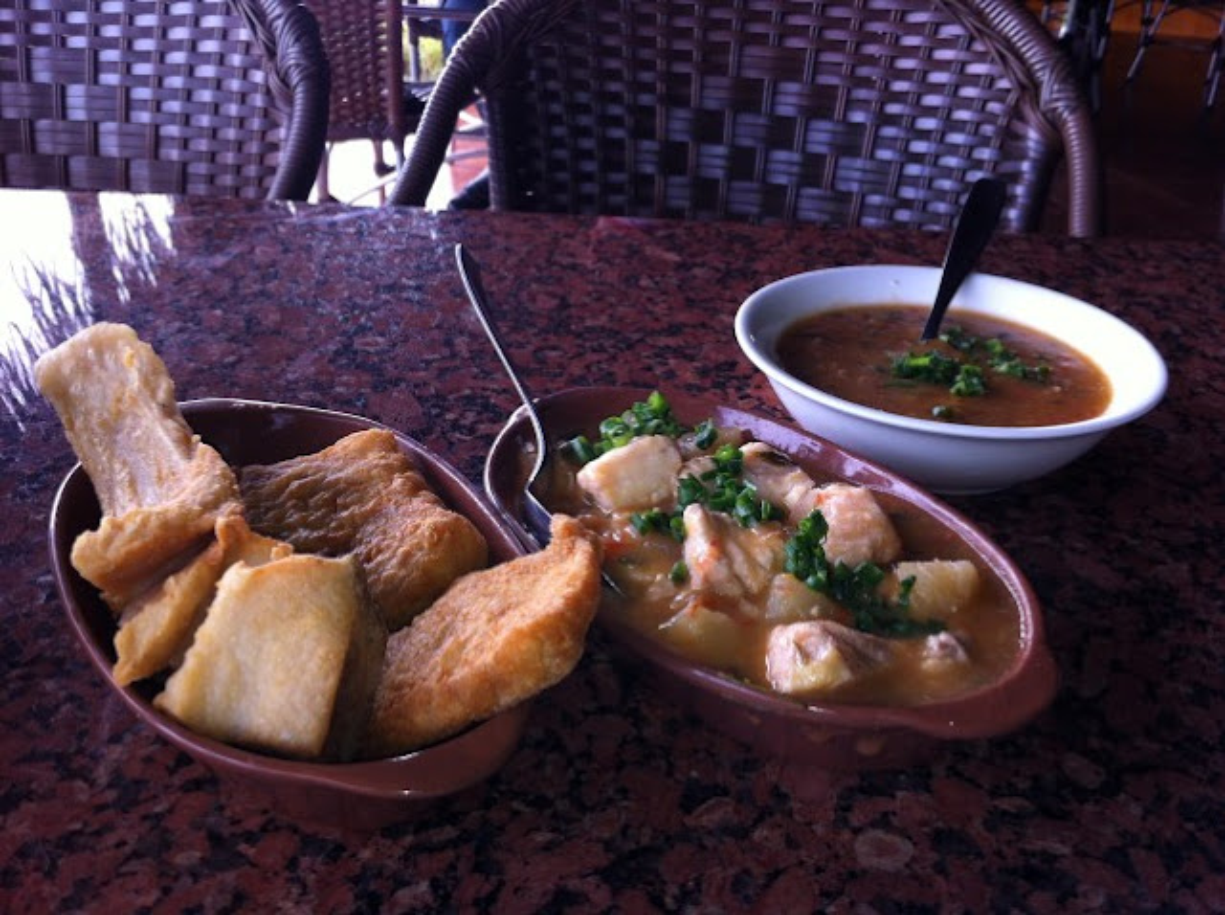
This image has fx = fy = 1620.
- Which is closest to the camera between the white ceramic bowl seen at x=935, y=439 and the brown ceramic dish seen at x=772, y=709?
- Should be the brown ceramic dish.
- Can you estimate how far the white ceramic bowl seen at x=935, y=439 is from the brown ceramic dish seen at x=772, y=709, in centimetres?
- 18.7cm or so.
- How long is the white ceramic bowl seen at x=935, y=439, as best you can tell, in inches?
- About 7.5in.
